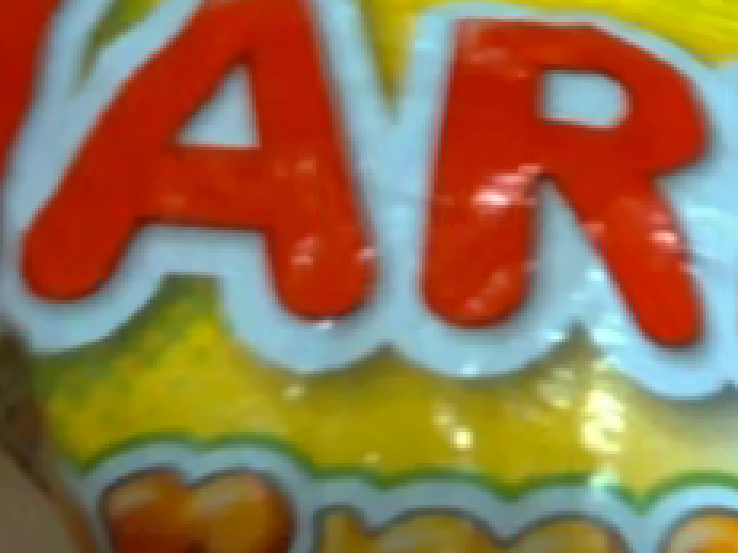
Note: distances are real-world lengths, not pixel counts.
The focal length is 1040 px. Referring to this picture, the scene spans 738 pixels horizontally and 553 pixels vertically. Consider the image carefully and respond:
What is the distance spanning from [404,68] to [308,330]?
17 mm

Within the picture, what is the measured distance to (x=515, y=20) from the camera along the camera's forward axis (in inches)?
2.52

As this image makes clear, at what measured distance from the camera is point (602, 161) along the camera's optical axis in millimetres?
60

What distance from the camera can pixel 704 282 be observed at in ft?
0.191

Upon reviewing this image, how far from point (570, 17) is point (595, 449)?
2.8cm

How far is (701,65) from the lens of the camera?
2.56 inches

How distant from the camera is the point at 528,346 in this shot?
55 mm

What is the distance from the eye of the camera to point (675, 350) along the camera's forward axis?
57 mm

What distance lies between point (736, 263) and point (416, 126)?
20 millimetres

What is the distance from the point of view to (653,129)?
62 millimetres

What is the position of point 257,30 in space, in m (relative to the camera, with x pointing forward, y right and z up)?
(0.062, -0.006, 0.014)

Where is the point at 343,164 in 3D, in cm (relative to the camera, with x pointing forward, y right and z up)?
(5.9, -0.1, 0.6)

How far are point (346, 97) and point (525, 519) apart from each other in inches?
1.02

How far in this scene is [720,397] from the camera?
0.057 m

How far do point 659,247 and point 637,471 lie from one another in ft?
0.043

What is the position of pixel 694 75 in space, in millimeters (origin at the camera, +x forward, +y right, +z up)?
(64, 21, 13)

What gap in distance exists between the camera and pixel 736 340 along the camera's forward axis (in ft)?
0.189
